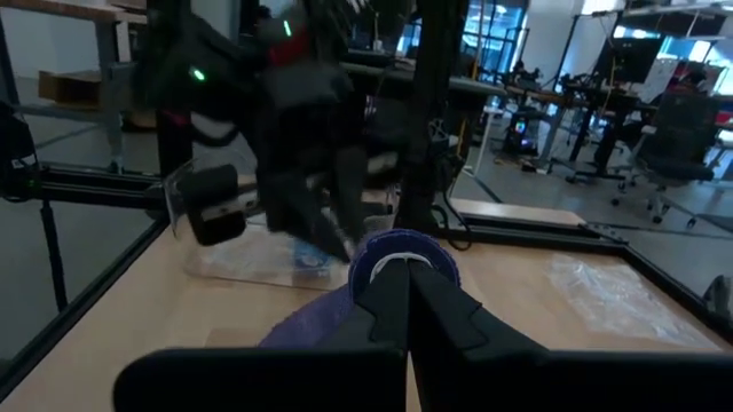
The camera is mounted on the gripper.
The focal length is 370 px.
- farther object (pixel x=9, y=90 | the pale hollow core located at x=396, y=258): pixel x=9, y=90
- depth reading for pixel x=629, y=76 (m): 3.6
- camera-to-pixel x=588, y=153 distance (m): 4.3
